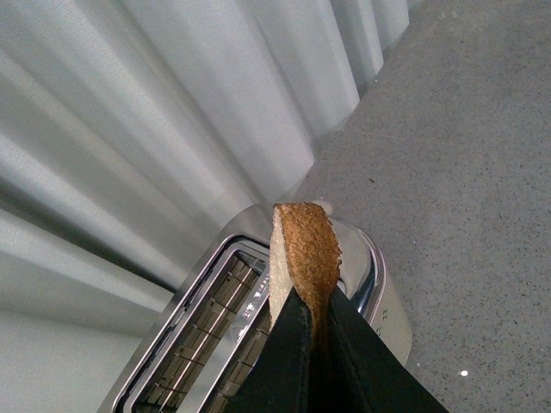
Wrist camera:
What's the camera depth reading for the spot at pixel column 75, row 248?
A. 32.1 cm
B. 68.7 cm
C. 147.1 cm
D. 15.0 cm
A. 32.1 cm
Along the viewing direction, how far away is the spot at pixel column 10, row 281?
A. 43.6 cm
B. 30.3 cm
B. 30.3 cm
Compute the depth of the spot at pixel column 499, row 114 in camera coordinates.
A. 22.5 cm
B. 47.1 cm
B. 47.1 cm
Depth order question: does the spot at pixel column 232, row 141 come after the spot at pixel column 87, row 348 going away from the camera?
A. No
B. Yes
B. Yes
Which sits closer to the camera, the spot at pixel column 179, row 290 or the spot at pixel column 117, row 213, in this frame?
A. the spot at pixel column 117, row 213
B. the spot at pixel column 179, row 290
B. the spot at pixel column 179, row 290
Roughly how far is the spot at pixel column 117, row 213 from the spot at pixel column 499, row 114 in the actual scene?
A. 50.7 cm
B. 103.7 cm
A. 50.7 cm
